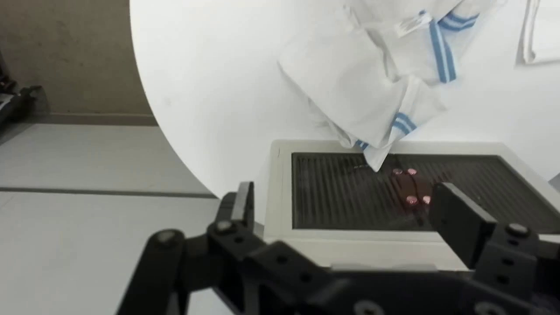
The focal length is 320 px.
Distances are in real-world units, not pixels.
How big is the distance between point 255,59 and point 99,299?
626mm

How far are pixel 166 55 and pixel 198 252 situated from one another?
22.15 inches

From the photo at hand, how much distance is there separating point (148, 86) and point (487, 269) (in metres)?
0.65

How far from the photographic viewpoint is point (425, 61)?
519mm

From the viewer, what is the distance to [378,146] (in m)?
0.53

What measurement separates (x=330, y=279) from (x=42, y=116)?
1811 mm

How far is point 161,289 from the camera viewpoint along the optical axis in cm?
8.6

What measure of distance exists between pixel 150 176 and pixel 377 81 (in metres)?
0.86

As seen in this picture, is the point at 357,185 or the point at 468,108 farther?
the point at 468,108

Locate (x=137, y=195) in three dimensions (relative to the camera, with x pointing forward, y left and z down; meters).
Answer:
(1.027, 0.456, 0.119)

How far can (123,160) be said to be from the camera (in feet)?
3.95

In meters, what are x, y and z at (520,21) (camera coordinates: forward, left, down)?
(0.528, -0.395, -0.224)

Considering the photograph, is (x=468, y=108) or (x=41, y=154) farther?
(x=41, y=154)

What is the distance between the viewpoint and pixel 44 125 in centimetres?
143.9

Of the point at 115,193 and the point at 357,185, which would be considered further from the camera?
the point at 115,193

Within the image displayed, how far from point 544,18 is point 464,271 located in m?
0.43

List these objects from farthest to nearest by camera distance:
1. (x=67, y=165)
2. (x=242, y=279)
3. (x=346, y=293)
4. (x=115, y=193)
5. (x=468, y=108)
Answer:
(x=67, y=165) > (x=115, y=193) > (x=468, y=108) > (x=242, y=279) > (x=346, y=293)

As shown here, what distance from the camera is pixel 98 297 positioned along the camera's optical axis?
2.363ft

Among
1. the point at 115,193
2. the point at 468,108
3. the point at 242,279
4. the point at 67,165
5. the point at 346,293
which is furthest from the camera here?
the point at 67,165

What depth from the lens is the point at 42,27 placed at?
1269mm

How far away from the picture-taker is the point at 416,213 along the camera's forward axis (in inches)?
19.18

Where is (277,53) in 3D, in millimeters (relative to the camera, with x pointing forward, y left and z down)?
(575, 4, -188)

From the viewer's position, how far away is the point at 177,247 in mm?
102
